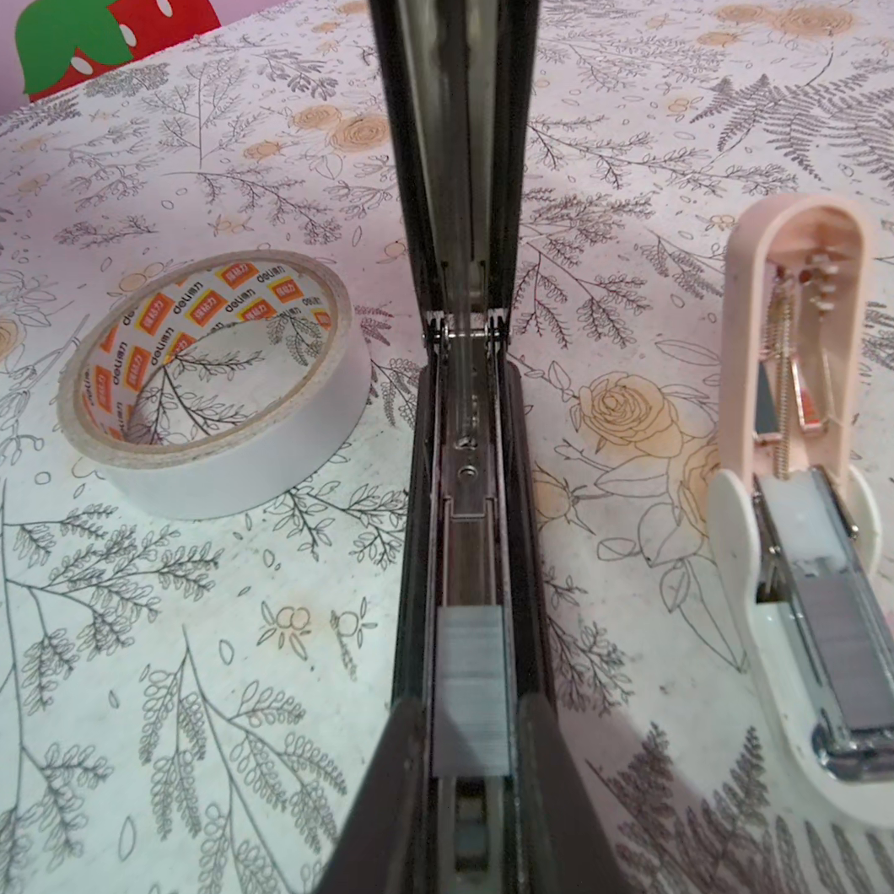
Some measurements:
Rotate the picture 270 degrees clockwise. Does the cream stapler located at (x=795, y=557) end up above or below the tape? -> Above.
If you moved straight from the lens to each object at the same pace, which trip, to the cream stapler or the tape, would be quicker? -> The cream stapler.
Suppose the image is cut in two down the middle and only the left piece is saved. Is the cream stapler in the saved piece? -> No.
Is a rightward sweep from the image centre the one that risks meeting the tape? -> No.
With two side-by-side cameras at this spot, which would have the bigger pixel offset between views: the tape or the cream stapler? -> The cream stapler.
